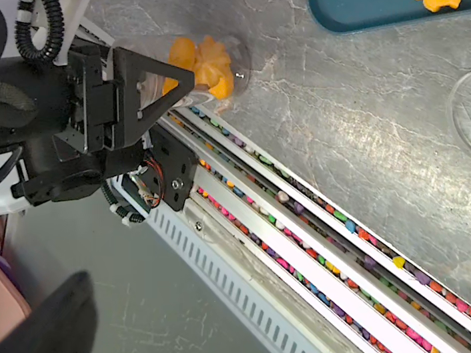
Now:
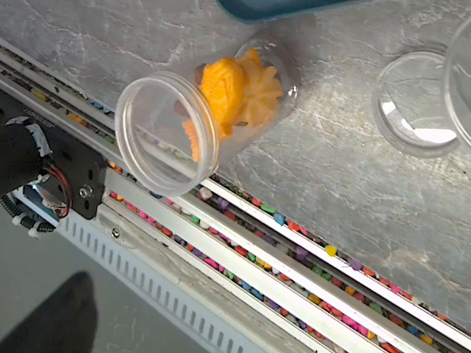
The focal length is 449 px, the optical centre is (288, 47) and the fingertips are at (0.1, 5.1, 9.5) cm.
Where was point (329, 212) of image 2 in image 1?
[399, 218]
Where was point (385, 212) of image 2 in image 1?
[455, 222]
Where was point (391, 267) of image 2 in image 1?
[458, 279]
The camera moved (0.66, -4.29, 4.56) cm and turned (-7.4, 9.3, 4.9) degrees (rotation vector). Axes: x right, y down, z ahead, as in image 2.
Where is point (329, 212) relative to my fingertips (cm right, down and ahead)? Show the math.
Match in image 1: (399, 218)
Lens distortion: small
With the camera's turn undone = (399, 218) rotated by (7.4, -9.3, -4.9) degrees = (332, 144)
Shift in y = 144 − 212 = -68 px
Pixels from centre = 144 − 47 = 97 px
Depth = (focal length × move down − pixels from centre × move ahead) / shift = (449 × (-4.29) − 97 × 4.56) / (-68) = (-1926.21 − 442.32) / (-68) = -2368.53 / (-68) = 34.8 cm
Right of the camera ≈ 3.1 cm
Down from the camera ≈ 12.0 cm
From the fingertips = (right, down, depth) − fingertips = (3.1, 12.0, 34.8) − (0.1, 5.1, 9.5) = (3.0, 6.9, 25.3) cm
Between the fingers? no
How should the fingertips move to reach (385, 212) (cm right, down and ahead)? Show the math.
Match in image 1: (455, 222)
Lens distortion: small
With the camera's turn undone = (455, 222) rotated by (7.4, -9.3, -4.9) degrees = (382, 141)
Shift in y = 141 − 212 = -71 px
Pixels from centre = 141 − 47 = 94 px
Depth = (focal length × move down − pixels from centre × move ahead) / shift = (449 × (-4.29) − 94 × 4.56) / (-71) = (-1926.21 − 428.64) / (-71) = -2354.85 / (-71) = 33.2 cm
Right of the camera ≈ 7.2 cm
Down from the camera ≈ 11.4 cm
From the fingertips = (right, down, depth) − fingertips = (7.2, 11.4, 33.2) − (0.1, 5.1, 9.5) = (7.1, 6.3, 23.7) cm
Between the fingers? no
